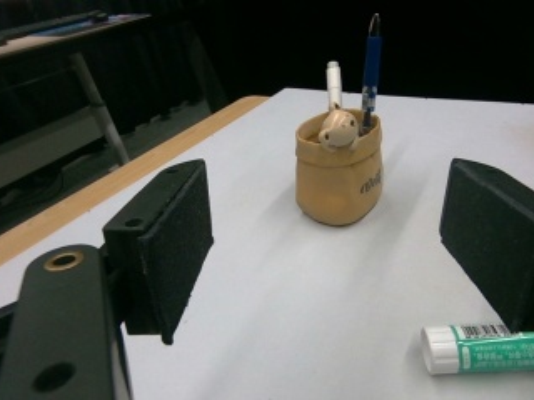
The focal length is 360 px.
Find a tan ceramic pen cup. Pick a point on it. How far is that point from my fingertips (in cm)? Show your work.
Where the fingertips would meet: pixel (335, 221), depth ≈ 11.2 cm
Tan ceramic pen cup: pixel (339, 175), depth ≈ 29.2 cm
Forward = object depth - fingertip depth = 29.2 - 11.2 = 18.0 cm
Right of the fingertips ≈ 2.1 cm
Down from the fingertips ≈ -2.6 cm
Total distance = sqrt(forward^2 + right^2 + down^2) = sqrt(18.0^2 + 2.1^2 + (-2.6)^2) = 18.3 cm
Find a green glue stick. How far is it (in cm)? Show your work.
Position in the image: (464, 349)
Opposite edges: (492, 323), (494, 370)
Size in the image = sqrt((494 - 492)^2 + (370 - 323)^2) = 47 px
Real size ≈ 2.3 cm
Depth = focal length * real size / size in the image = 360 * 2.3 / 47 = 17.6 cm
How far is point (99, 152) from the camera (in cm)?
222.2
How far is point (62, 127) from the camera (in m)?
1.61
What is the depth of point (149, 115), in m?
2.47
